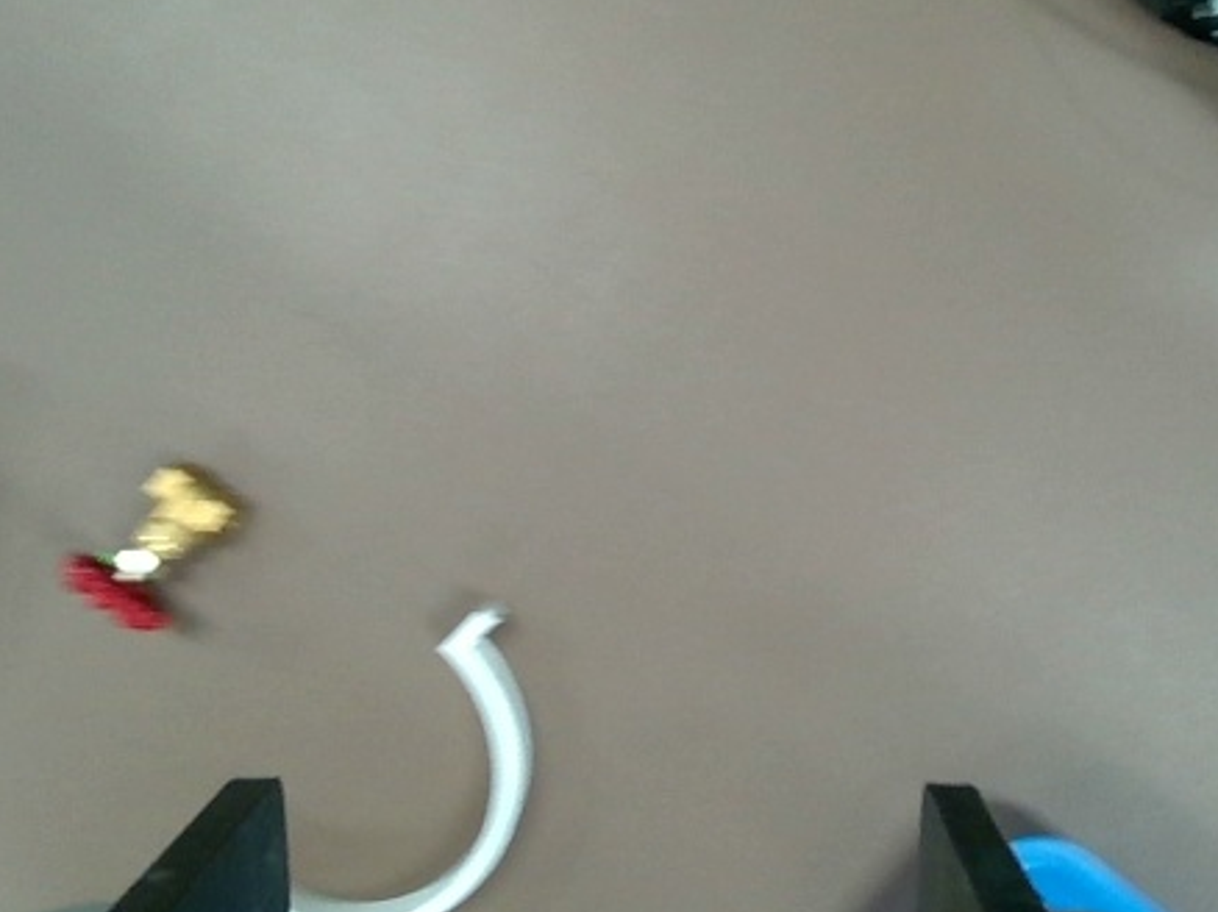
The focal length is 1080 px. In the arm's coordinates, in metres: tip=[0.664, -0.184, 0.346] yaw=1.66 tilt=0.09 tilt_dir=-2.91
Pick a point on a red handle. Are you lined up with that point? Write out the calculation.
Red handle: at (120, 593)
Going straight down, the gripper lands at: (661, 566)
Offset right in the image ≈ -0.240 m
Offset up in the image ≈ -0.005 m
Image right, in the arm's axes = (cos(yaw), sin(yaw)) = (cos(1.66), sin(1.66)) = (-0.089, 0.996)
Image up, in the arm's axes = (-sin(yaw), cos(yaw)) = (-0.996, -0.089)
Move = offset right × image right + offset up × image up = -0.240 × (-0.089, 0.996) + (-0.005) × (-0.996, -0.089) = (0.026, -0.239) m
New position = tip + move = (0.664, -0.184) + (0.026, -0.239) = (0.690, -0.423) m
Distance to move = √(0.026² + (-0.239)²) = 0.240 m
Lined up (within 0.02 m)? 0.240 ≥ 0.02, so no
